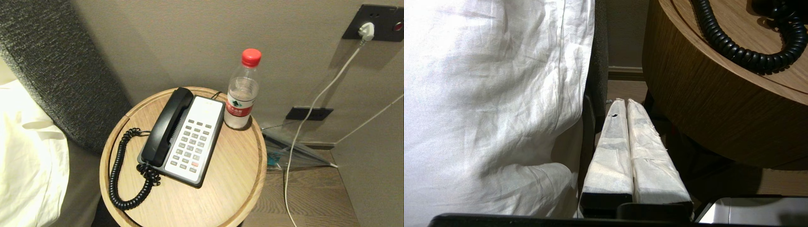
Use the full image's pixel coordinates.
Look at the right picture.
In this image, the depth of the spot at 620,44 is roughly 33.1 in.
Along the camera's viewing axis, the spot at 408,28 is 5.5 in out.
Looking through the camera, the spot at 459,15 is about 6.0 in away.
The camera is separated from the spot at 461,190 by 5.5 in.
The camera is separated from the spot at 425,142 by 5.2 in.
